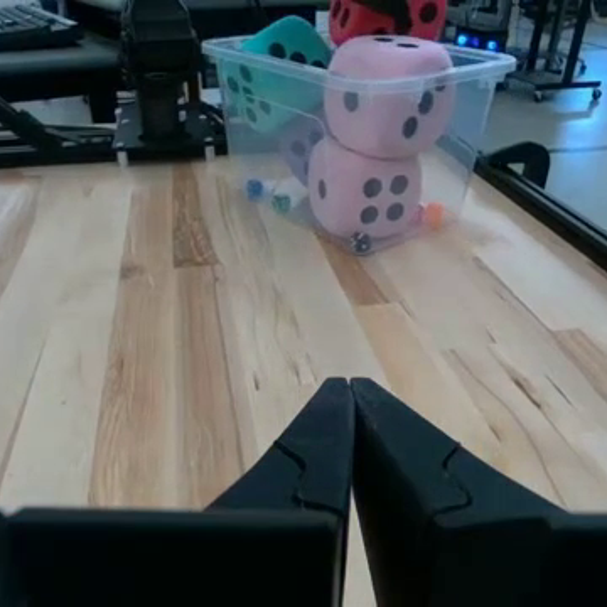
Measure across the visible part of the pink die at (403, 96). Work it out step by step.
Actual size ≈ 9.8 cm
Edge pixels: (326, 96), (454, 96)
Size in the image = 454 − 326 = 128 px
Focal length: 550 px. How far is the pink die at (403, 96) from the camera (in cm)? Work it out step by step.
Distance from the camera = focal length × actual size ÷ size in the image = 550 × 9.8 ÷ 128 = 42.1 cm
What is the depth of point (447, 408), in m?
0.324
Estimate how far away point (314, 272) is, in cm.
46.0
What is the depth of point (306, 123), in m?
0.474
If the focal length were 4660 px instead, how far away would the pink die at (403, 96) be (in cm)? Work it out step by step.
Distance from the camera = focal length × actual size ÷ size in the image = 4660 × 9.8 ÷ 128 = 356.8 cm
